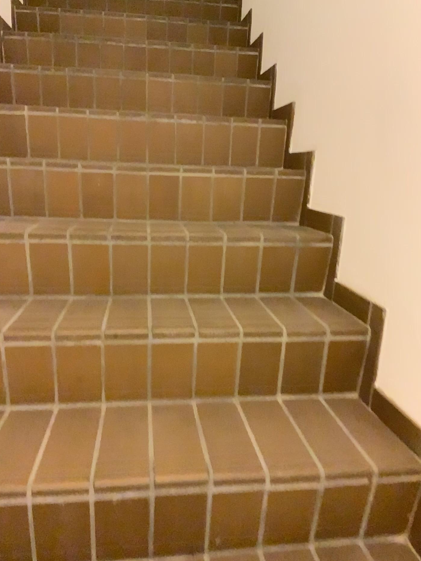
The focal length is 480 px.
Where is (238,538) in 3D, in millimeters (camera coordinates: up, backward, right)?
(-486, -911, 54)

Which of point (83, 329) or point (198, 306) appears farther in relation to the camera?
point (198, 306)

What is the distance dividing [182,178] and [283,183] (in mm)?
337

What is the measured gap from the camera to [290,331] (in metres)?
1.15

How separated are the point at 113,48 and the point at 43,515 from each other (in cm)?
205

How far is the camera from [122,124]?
72.2 inches

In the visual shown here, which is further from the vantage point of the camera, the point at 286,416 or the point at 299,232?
the point at 299,232

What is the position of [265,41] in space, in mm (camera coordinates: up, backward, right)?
(1090, -2180, 253)

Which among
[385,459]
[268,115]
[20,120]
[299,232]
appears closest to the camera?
[385,459]

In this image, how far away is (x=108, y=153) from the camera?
5.63 ft

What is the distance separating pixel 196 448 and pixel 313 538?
28cm

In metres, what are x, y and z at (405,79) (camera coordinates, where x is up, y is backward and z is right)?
(0.43, -1.03, 0.42)

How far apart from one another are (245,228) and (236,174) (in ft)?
0.75

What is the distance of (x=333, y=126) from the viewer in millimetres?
1405

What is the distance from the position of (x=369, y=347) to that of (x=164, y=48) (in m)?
1.83

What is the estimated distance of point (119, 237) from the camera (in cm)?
131

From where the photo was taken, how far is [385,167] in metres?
1.11

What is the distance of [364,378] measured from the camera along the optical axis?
1168 mm

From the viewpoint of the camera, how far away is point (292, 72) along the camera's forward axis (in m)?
1.76

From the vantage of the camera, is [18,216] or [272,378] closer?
[272,378]

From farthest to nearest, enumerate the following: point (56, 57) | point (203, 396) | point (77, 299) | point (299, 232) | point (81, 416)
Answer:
point (56, 57)
point (299, 232)
point (77, 299)
point (203, 396)
point (81, 416)

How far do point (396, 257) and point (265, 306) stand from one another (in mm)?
400

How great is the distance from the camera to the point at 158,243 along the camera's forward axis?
51.3 inches
